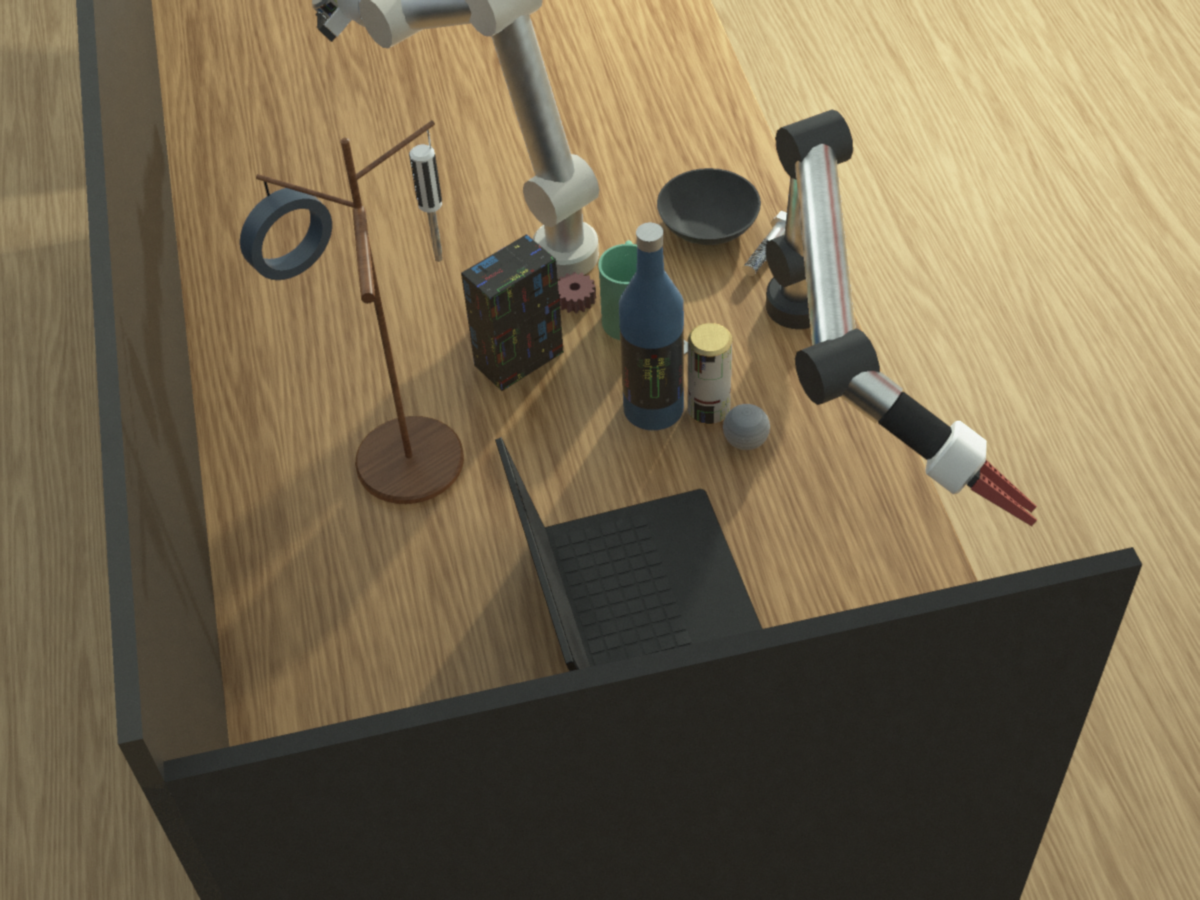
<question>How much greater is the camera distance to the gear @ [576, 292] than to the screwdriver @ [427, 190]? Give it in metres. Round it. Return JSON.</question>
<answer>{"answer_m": 0.4}</answer>
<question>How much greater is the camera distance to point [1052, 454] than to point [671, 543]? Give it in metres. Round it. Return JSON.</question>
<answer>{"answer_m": 1.0}</answer>
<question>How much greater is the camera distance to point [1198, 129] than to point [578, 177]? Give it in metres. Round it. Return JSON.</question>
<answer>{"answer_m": 1.4}</answer>
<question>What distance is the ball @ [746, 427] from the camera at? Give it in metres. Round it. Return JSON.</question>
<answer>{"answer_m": 2.0}</answer>
